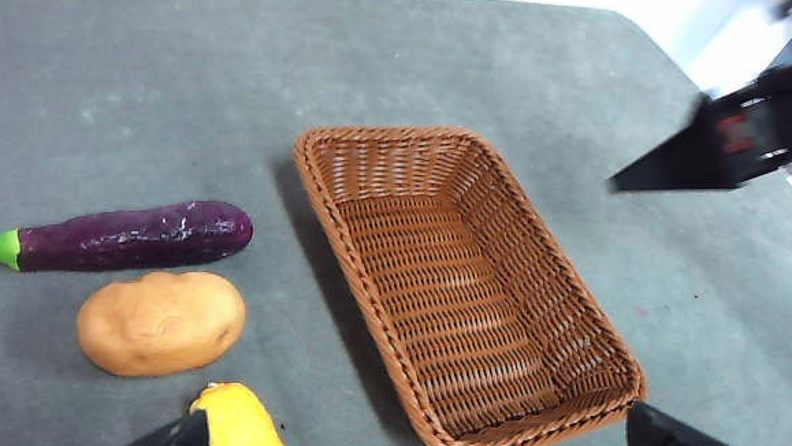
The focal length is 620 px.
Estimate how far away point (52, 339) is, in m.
0.38
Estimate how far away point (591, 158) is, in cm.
74.8
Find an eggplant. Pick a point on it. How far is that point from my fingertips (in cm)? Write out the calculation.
Where the fingertips would meet: pixel (420, 426), depth ≈ 13.3 cm
Eggplant: pixel (189, 231), depth ≈ 42.7 cm
Forward = object depth − fingertip depth = 42.7 − 13.3 = 29.4 cm
Right of the fingertips ≈ -15.8 cm
Down from the fingertips ≈ -7.4 cm
Straight-line distance = √(forward² + right² + down²) = √(29.4² + (-15.8)² + (-7.4)²) = 34.2 cm
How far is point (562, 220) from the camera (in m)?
0.65
